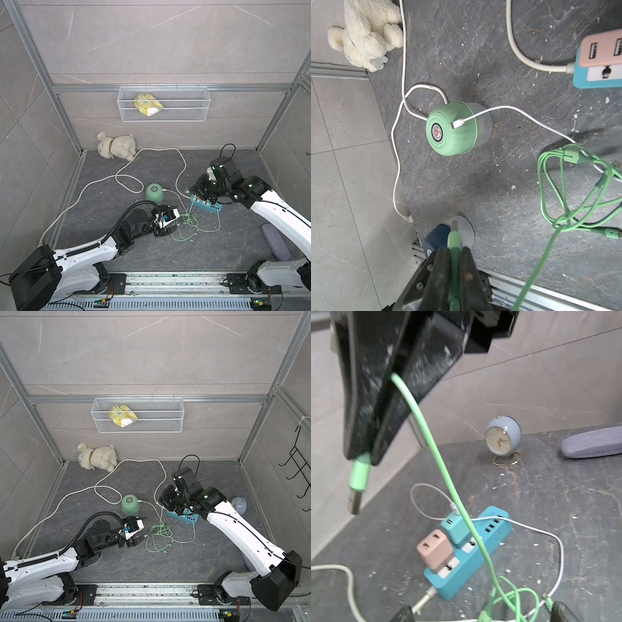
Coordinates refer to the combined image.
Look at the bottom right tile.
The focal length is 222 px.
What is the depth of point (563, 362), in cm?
56.0
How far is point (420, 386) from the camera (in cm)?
10.3
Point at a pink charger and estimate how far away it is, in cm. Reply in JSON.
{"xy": [435, 550], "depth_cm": 30.9}
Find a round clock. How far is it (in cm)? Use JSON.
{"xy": [501, 438], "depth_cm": 53.1}
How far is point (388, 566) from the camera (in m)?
0.415
